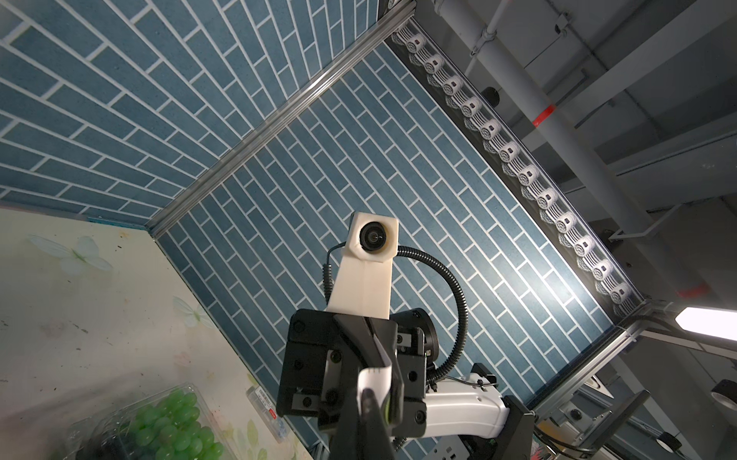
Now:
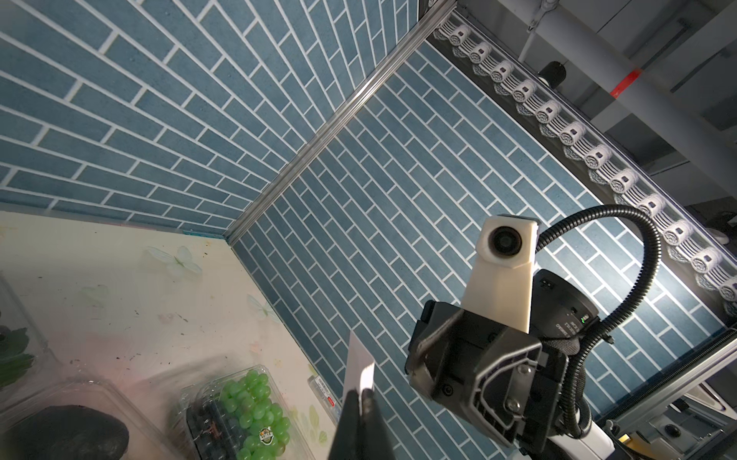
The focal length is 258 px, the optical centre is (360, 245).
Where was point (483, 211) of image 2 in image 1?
[431, 216]
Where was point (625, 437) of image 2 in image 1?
[541, 423]
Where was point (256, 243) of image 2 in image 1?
[188, 236]
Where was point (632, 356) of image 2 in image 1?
[548, 352]
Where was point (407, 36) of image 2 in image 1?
[366, 33]
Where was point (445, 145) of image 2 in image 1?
[399, 150]
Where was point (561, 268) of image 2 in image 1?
[496, 274]
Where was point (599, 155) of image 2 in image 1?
[529, 174]
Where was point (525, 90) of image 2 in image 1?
[472, 106]
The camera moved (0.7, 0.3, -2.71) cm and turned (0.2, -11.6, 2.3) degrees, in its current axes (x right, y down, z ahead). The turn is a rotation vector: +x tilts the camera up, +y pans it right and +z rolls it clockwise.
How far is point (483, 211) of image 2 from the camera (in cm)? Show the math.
In image 1: (431, 216)
Lens distortion: small
With the camera's turn undone = (431, 216) rotated by (-0.2, 11.6, -2.3) degrees = (490, 210)
Shift in x = 490 - 483 = 7 px, too small to triangulate
Depth by eye ~ 65.4 cm
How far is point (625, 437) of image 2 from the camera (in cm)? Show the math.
In image 1: (541, 423)
Lens distortion: small, but non-square pixels can throw off triangulation
Depth by eye ~ 55.2 cm
